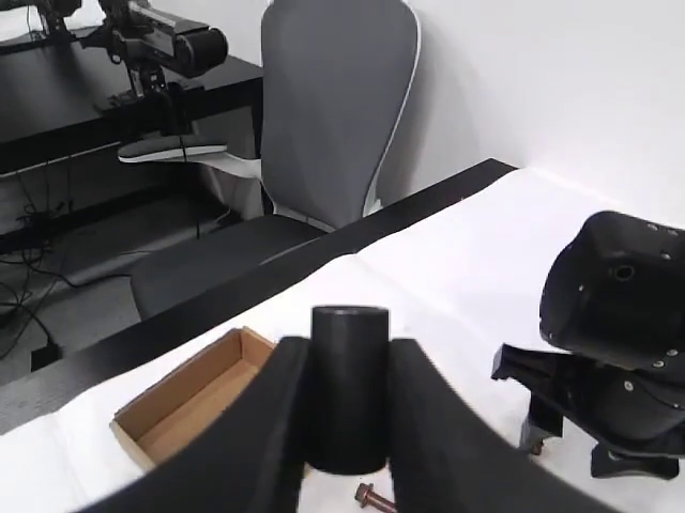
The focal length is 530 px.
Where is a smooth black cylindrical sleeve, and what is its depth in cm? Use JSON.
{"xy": [347, 418], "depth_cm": 10.4}
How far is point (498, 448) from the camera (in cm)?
7.5
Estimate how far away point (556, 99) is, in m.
0.841
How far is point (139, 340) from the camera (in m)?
0.612
